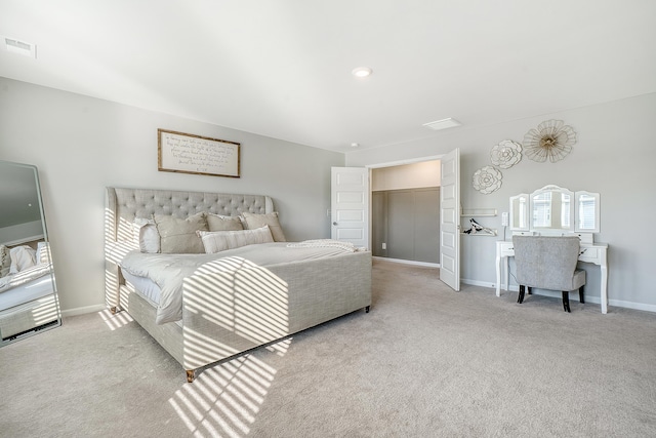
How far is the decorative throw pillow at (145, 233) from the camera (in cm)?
295.3
